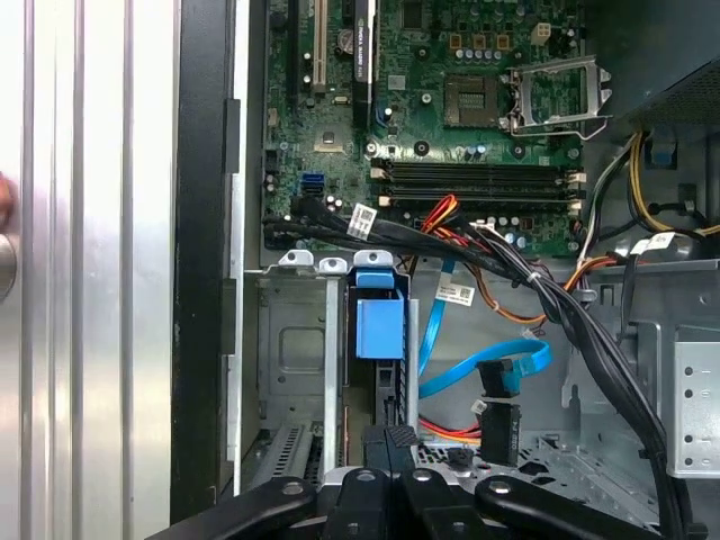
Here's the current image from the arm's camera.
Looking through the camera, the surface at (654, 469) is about 22.4 cm away.
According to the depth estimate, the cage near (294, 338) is 35.1 cm from the camera.
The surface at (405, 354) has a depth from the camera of 20.9 cm.
